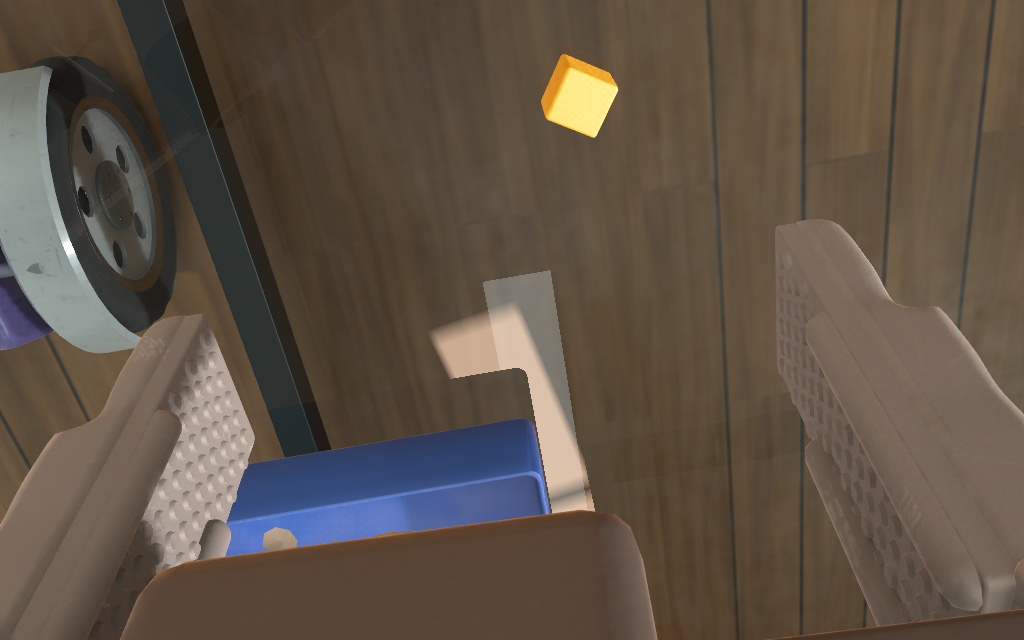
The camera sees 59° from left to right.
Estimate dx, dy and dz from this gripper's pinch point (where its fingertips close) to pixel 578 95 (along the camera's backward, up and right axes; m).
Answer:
(-0.286, 0.112, 0.035)

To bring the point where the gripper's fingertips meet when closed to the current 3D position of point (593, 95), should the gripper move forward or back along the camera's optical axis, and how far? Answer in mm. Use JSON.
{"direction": "forward", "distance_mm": 287}

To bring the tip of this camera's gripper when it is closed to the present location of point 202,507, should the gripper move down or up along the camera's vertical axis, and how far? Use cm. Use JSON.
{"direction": "down", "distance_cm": 2.6}

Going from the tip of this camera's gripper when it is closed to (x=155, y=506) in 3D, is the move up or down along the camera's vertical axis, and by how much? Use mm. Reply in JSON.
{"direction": "down", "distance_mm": 23}

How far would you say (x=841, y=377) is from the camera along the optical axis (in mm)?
114

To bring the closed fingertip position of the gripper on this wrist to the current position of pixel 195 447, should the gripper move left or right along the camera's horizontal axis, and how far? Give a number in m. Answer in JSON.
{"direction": "left", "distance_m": 0.046}

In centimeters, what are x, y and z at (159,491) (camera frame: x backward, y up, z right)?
(-12.9, -2.4, -5.0)

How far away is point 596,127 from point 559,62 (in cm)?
3.8

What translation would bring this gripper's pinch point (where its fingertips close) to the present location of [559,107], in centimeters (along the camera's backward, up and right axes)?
(-28.8, 10.7, 2.6)

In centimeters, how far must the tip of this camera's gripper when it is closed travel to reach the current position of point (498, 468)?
38.4

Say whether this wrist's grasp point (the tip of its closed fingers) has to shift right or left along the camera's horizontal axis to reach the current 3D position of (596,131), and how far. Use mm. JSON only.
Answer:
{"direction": "right", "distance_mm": 44}

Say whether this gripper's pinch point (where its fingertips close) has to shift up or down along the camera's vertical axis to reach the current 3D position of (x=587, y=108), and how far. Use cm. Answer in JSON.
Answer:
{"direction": "up", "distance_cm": 10.7}

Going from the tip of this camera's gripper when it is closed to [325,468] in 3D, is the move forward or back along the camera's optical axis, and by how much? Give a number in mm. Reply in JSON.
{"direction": "forward", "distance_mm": 400}

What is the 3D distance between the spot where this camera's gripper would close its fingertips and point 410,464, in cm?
40.4

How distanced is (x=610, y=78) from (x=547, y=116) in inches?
1.49

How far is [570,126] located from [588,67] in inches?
1.25

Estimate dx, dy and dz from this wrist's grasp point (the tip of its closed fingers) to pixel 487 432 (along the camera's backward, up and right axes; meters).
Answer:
(-0.406, -0.066, -0.013)

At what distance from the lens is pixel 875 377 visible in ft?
0.36

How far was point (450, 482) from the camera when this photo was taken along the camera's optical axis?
52.9 centimetres

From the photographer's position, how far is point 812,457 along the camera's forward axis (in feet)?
0.44
